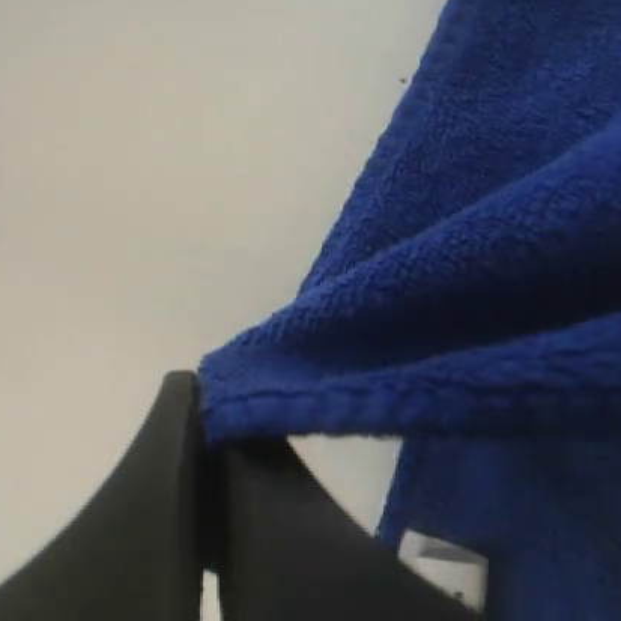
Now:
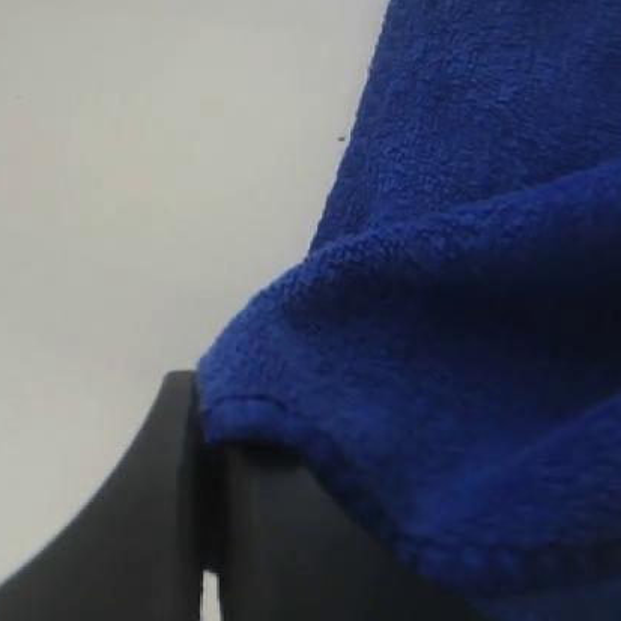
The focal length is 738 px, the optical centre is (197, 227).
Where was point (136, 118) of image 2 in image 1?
[195, 137]
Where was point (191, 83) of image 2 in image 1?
[247, 105]
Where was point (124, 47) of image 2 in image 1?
[182, 71]
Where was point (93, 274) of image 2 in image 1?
[156, 284]
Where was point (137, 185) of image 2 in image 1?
[197, 201]
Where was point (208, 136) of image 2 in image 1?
[264, 155]
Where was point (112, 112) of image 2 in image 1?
[172, 132]
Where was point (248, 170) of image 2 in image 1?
[303, 187]
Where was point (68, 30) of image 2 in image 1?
[129, 55]
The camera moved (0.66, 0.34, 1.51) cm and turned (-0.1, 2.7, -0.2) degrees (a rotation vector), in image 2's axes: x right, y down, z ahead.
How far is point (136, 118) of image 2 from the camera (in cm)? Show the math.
In image 1: (195, 137)
Lens distortion: small
Without the rotation = (195, 137) rotated by (0.1, -2.7, 0.2) degrees = (161, 136)
Parallax in x = 161 - 136 = 25 px
Pixels from centre = 161 - 197 = -36 px
Depth = (focal length * move right - pixels from centre * move ahead) / parallax = (738 * 0.66 - (-36) * 1.51) / 25 = (487.08 - (-54.36)) / 25 = 541.44 / 25 = 21.7 cm
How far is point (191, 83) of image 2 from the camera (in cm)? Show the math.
In image 1: (247, 105)
Lens distortion: small
Without the rotation = (247, 105) rotated by (0.1, -2.7, 0.2) degrees = (213, 104)
Parallax in x = 213 - 191 = 22 px
Pixels from centre = 213 - 197 = 16 px
Depth = (focal length * move right - pixels from centre * move ahead) / parallax = (738 * 0.66 - 16 * 1.51) / 22 = (487.08 - 24.16) / 22 = 462.92 / 22 = 21.0 cm
